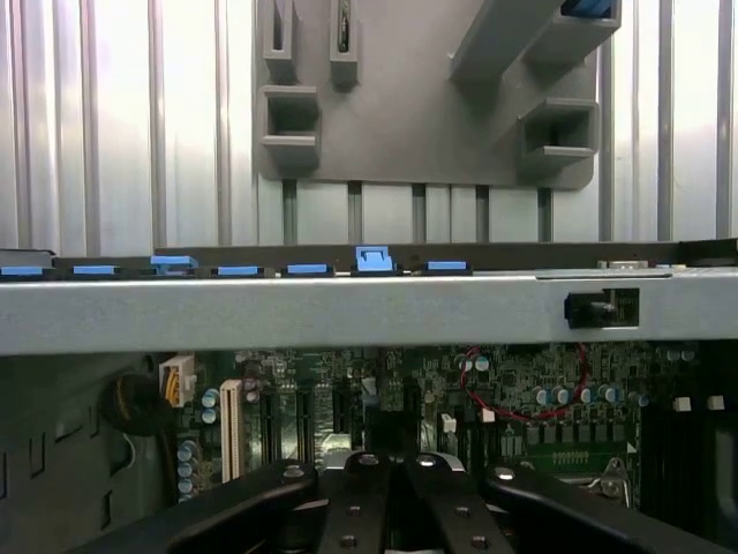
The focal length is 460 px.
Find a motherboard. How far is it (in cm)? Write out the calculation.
Location: (555, 409)
Opposite edges: (178, 425), (640, 425)
Apparent size = 640 - 178 = 462 px
Actual size ~ 27.3 cm
Depth = focal length * actual size / apparent size = 460 * 27.3 / 462 = 27.2 cm
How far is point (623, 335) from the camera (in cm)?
11.6
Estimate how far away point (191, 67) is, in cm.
27.5
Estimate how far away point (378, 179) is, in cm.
27.8
